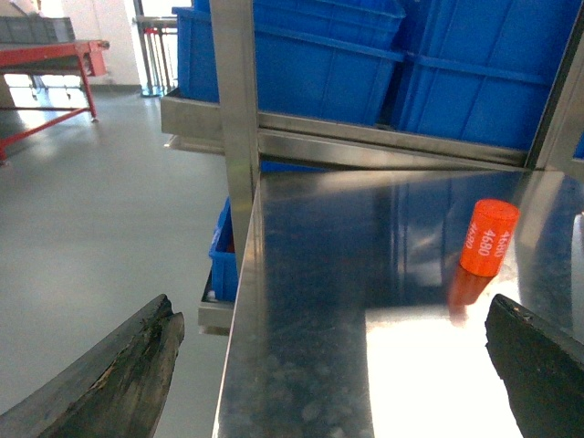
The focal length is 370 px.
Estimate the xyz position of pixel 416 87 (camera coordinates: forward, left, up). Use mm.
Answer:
(746, -240, 285)

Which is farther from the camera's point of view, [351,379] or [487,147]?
[487,147]

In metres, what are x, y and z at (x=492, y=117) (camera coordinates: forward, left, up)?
(0.776, -0.412, 0.233)

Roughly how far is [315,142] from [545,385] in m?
0.676

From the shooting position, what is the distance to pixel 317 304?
401 millimetres

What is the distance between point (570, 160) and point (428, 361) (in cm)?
64.2

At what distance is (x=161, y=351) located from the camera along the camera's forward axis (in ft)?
0.294

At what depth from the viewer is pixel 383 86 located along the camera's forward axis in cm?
79.2

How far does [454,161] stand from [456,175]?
0.057m

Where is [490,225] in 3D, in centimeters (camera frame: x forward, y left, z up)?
(41.4, -21.7, 0.1)

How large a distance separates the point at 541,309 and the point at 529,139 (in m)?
0.540

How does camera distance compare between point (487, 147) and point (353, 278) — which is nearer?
point (353, 278)

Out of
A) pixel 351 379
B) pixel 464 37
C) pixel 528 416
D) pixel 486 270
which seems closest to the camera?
pixel 528 416

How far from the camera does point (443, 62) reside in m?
0.707

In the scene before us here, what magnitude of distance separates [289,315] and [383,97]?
59.7cm

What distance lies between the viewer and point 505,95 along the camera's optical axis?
0.750 m

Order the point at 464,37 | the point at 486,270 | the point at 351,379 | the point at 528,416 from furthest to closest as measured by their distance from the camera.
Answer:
the point at 464,37 > the point at 486,270 > the point at 351,379 > the point at 528,416

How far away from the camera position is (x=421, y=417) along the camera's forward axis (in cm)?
28.9

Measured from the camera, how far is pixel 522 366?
8.6 centimetres

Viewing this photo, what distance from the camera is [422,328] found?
37.3 centimetres

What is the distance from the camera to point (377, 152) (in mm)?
738

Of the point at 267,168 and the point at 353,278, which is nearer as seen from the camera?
the point at 353,278

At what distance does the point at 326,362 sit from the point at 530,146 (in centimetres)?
72.5
